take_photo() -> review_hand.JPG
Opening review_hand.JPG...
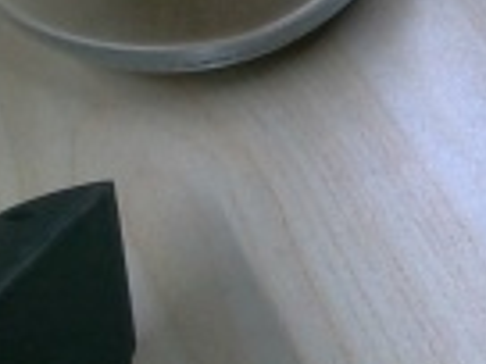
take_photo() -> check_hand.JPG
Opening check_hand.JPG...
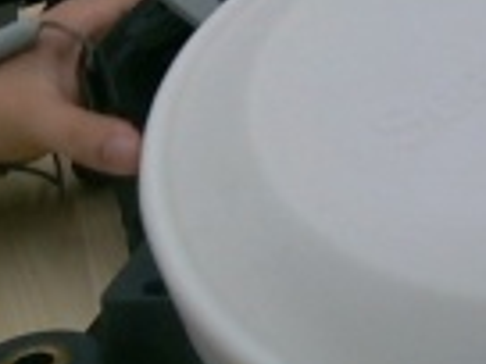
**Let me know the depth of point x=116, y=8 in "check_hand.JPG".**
28.6 cm

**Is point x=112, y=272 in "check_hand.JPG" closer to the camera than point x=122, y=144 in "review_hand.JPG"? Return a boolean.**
False

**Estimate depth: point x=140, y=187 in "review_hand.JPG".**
14.7 cm

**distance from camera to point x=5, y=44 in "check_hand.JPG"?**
27.9 cm

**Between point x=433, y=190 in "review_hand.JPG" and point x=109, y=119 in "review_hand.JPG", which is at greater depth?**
Point x=109, y=119 in "review_hand.JPG"

